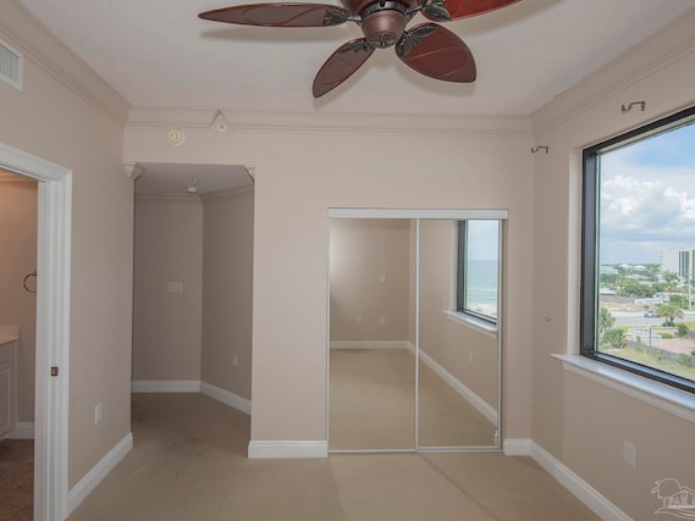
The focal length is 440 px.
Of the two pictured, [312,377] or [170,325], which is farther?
[170,325]

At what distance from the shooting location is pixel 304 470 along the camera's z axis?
3182mm

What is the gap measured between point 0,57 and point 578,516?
3837 mm

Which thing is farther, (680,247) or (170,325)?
(170,325)

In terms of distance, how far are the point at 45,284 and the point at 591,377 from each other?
10.6 ft

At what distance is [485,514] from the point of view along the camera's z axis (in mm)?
2662

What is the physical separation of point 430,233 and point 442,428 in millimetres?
1560

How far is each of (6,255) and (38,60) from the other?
6.95 feet

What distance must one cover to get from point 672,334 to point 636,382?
1.01 feet

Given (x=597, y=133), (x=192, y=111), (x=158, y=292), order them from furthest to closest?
(x=158, y=292), (x=192, y=111), (x=597, y=133)

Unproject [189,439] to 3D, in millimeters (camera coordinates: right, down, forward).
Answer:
(-1314, 1495, 3646)

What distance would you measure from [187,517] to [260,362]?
3.73 feet

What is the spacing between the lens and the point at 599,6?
201 centimetres

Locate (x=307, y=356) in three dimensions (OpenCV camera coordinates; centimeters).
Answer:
(-31, 75, 343)

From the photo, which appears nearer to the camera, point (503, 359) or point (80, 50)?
point (80, 50)

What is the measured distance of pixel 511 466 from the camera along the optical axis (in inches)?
130

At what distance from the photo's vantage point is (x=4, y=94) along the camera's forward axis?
6.41 feet

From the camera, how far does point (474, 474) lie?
3173 mm

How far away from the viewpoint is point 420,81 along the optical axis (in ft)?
9.19

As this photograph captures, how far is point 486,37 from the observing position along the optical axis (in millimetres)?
2268

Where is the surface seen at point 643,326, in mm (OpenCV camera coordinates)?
(1674, 374, 2583)

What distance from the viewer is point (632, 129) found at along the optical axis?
2579mm

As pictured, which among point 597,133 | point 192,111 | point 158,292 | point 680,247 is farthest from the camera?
point 158,292
